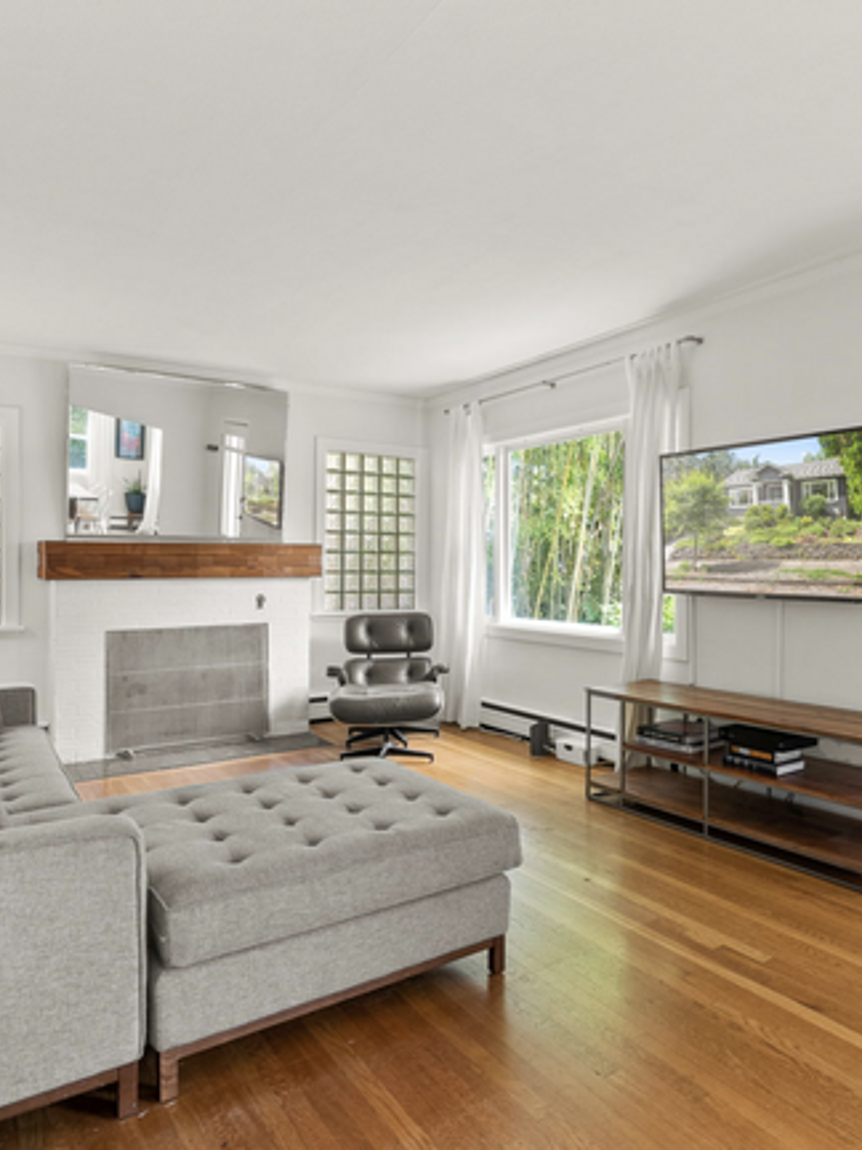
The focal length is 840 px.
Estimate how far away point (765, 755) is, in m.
3.368
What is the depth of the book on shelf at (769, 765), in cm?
339.2
